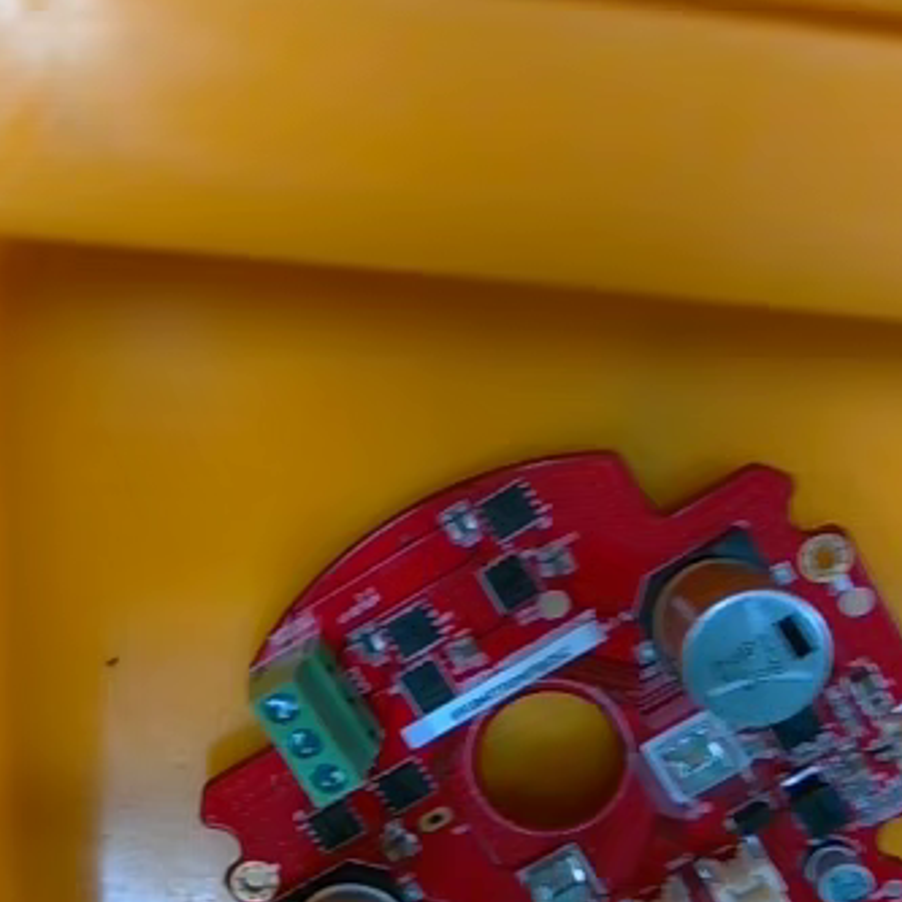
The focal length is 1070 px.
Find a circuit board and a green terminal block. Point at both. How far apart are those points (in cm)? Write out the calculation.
Circuit board: pixel (778, 876), depth: about 13.6 cm
Green terminal block: pixel (304, 708), depth: about 12.1 cm
Offset in the image plane: about 6.5 cm
Depth offset = 13.6 - 12.1 = 1.5 cm
Distance = sqrt(offset in the image plane^2 + depth offset^2) = sqrt(6.5^2 + 1.5^2) = 6.7 cm
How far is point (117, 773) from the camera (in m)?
0.142
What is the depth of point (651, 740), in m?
0.135
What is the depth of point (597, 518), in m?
0.130
